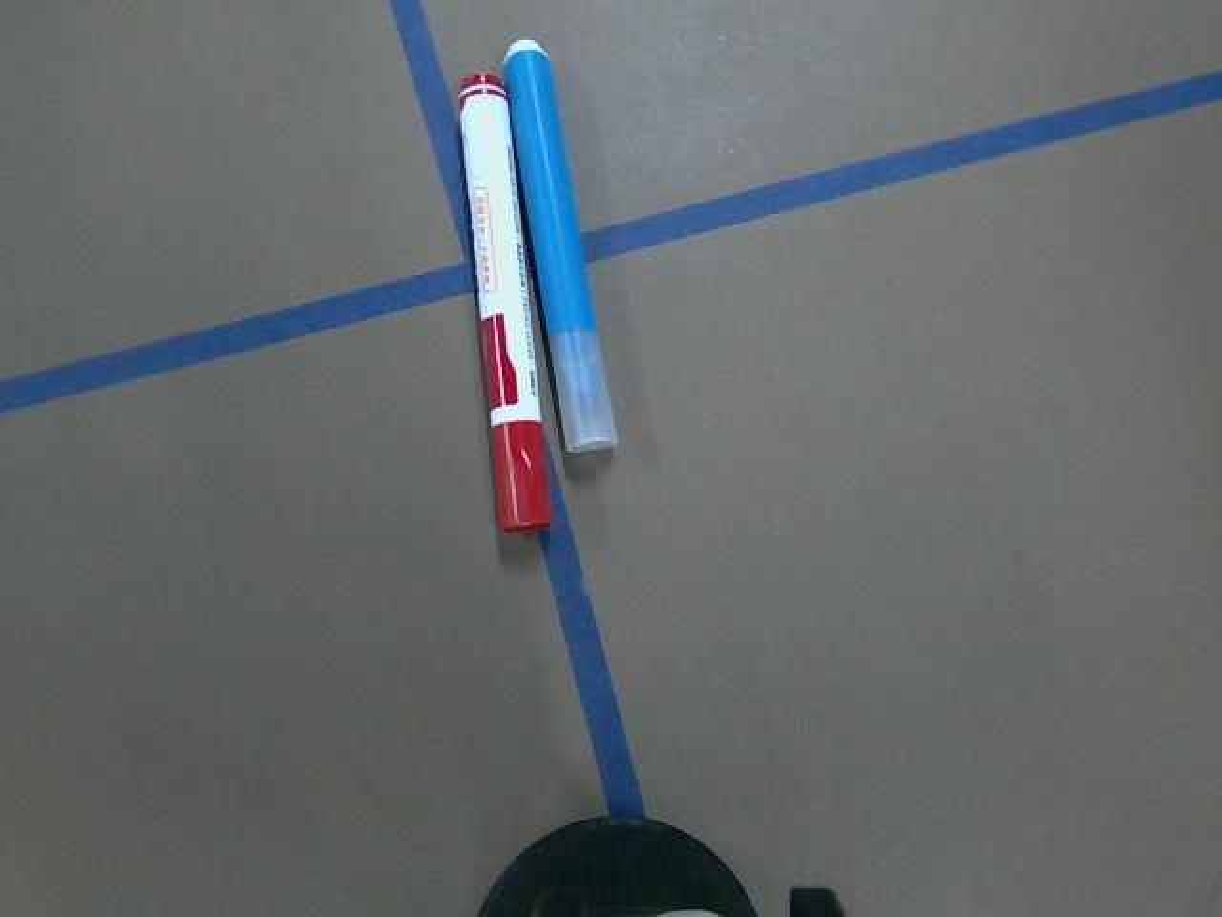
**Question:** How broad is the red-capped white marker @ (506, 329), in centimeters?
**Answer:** approximately 1.5 cm

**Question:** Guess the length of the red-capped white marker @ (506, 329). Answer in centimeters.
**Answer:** approximately 14.4 cm

